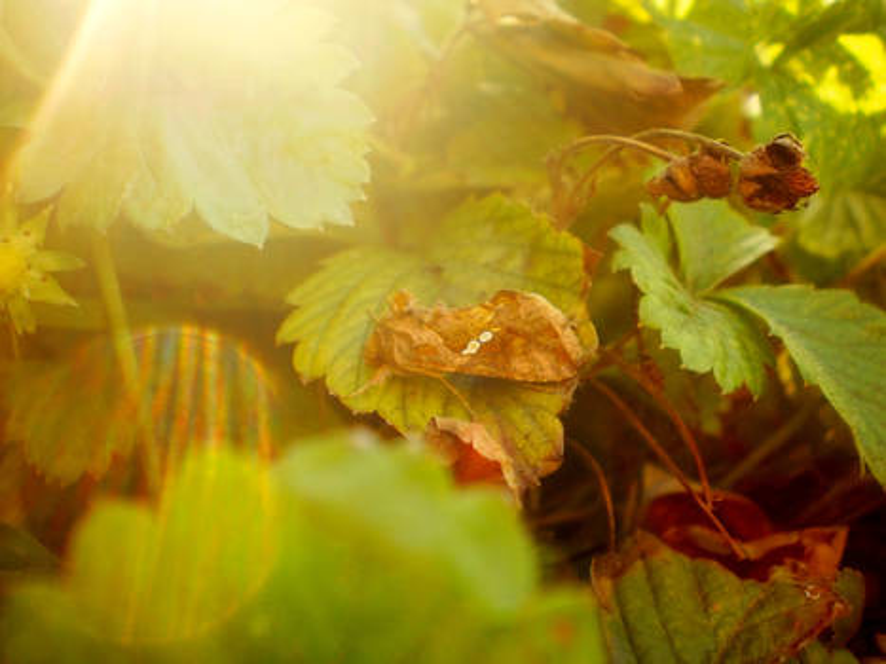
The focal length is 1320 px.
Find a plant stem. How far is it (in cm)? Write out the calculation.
Pixel: (124, 351)
Endpoints: (97, 232), (154, 494)
Size in pixels = √((154 − 97)² + (494 − 232)²) = 268 px
Actual size ≈ 2.7 cm
Distance from the camera = focal length × actual size ÷ size in pixels = 1320 × 2.7 ÷ 268 = 13.3 cm
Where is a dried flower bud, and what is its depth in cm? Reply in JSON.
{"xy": [693, 179], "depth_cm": 13.0}
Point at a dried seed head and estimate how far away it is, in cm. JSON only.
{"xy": [775, 177], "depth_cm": 12.5}
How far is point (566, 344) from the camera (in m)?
0.129
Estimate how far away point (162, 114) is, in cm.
13.4
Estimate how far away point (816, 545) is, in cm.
14.1
